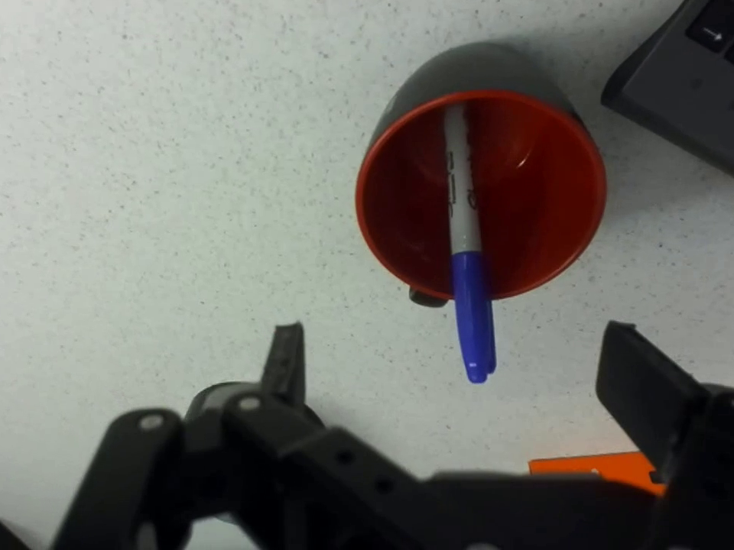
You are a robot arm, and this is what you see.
[request] Where along the depth axis is the point at <478, 464>, counting from the camera? Answer in inches.
[reply] ~16.8 inches
[request] Say the depth of the point at <192, 354>. Answer in inches.
[reply] ~15.7 inches
[request] Would you say the point at <25, 390> is behind the point at <468, 394>, depth-wise, from the camera's view? Write 1 for yes and 0 for no.
[reply] 1
[request] What's the range from the camera to the point at <196, 236>? Answer in inches.
[reply] ~13.2 inches
[request] Depth reading at the point at <187, 236>? Answer in inches.
[reply] ~13.2 inches
[request] Let me know whether the point at <535, 182> is farther from the camera than 4 inches. Write 1 for yes and 0 for no.
[reply] 1
